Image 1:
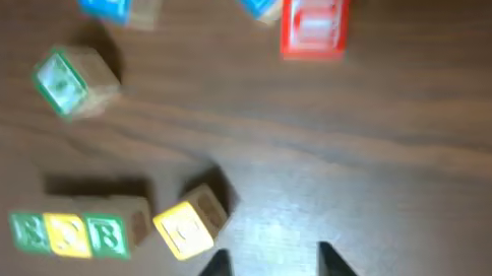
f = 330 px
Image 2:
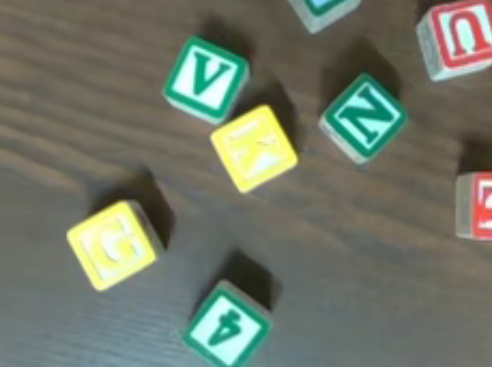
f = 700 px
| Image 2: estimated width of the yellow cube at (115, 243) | 0.035 m |
